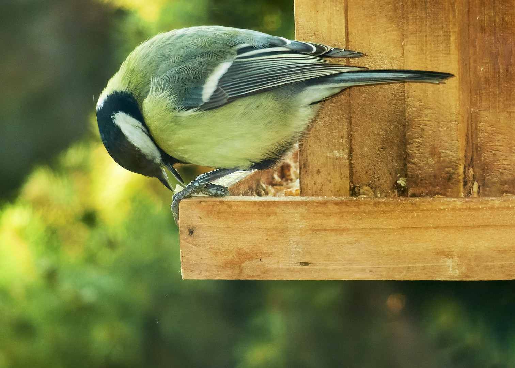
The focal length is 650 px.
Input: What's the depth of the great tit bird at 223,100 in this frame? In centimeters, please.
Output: ~21.5 cm
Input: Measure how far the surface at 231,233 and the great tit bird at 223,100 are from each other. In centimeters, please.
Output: ~4.6 cm
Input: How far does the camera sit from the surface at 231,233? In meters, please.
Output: ~0.198 m
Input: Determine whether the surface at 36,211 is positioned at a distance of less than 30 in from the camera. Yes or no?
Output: yes
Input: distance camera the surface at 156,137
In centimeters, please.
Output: ~22.2 cm
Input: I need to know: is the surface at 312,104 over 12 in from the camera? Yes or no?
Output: no
